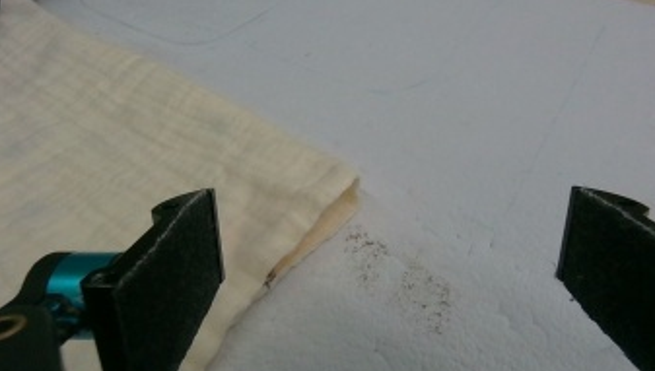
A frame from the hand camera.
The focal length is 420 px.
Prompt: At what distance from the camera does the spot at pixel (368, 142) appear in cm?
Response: ~21.0 centimeters

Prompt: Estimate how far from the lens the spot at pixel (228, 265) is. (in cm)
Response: ~16.8 centimeters

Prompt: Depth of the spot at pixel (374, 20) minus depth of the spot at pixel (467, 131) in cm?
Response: ~7.8 centimeters

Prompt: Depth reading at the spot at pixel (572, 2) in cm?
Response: ~29.8 centimeters

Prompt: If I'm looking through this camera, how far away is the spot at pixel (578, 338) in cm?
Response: ~14.0 centimeters

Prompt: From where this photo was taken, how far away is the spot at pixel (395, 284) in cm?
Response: ~15.8 centimeters

